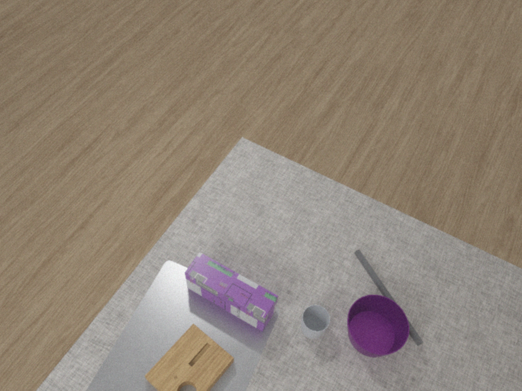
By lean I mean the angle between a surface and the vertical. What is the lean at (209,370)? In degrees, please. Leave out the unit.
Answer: 90
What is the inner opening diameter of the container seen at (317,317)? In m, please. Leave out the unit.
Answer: 0.054
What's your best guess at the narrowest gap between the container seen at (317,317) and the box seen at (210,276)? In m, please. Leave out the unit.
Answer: 0.057
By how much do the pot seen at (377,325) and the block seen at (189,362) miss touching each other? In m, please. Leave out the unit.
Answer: 0.233
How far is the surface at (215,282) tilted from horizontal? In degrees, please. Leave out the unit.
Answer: 0
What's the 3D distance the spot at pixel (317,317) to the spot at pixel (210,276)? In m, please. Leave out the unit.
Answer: 0.246
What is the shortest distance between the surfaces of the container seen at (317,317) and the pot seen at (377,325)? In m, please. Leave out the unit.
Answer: 0.034
